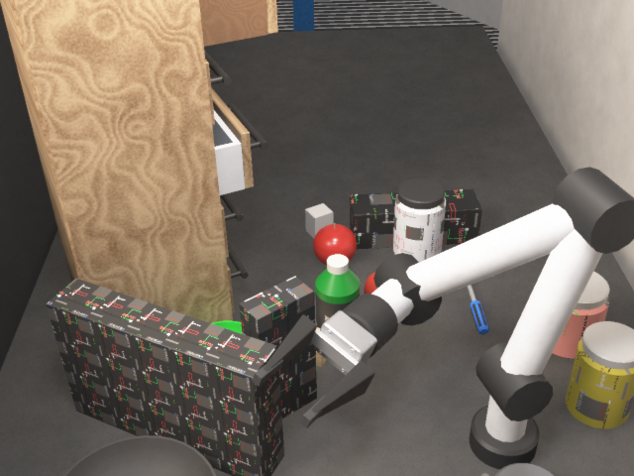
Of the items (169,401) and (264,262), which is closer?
(169,401)

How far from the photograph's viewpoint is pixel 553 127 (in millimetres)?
1769

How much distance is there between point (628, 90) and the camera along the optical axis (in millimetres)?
1360

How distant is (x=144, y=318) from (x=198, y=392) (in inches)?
4.23

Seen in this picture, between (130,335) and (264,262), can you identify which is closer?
(130,335)

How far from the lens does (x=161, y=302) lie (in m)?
1.084

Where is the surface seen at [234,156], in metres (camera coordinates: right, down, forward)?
(-0.110, -0.108, 1.043)

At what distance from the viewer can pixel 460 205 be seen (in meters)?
1.322

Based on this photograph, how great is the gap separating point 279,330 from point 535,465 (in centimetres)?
34.2

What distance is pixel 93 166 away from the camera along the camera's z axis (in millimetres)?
933

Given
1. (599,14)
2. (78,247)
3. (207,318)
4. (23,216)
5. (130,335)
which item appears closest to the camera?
(130,335)

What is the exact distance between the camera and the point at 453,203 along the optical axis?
1.328m

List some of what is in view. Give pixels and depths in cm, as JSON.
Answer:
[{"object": "jar", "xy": [602, 376], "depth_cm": 96.3}, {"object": "block", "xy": [317, 218], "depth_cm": 134.5}, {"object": "box", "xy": [169, 377], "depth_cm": 91.3}]

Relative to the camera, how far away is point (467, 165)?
157.0 cm

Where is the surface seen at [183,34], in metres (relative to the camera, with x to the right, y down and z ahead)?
(-0.151, -0.231, 0.894)

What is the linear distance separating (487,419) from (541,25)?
1.163 meters

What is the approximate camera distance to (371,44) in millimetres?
2092

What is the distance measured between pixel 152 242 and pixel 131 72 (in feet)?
0.768
